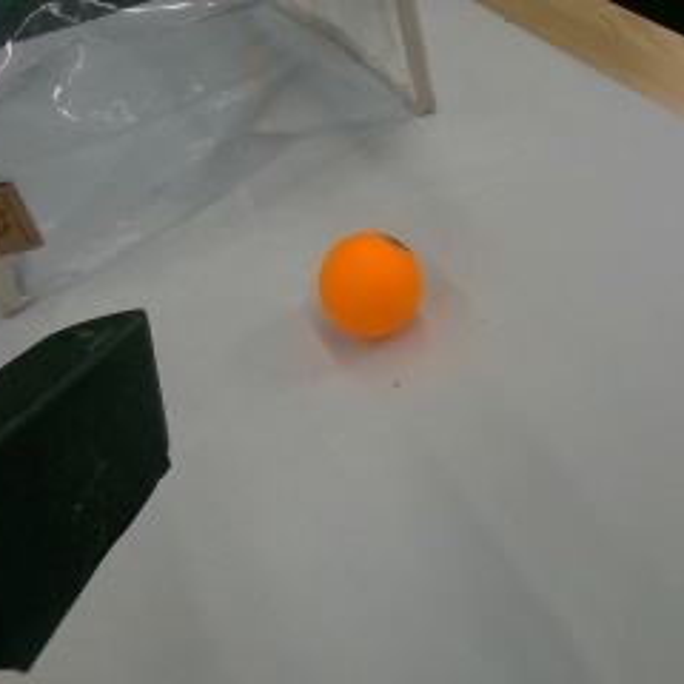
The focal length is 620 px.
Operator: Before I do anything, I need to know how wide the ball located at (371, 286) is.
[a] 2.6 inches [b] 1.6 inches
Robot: [b] 1.6 inches
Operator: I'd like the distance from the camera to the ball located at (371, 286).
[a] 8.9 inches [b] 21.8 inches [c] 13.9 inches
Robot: [a] 8.9 inches
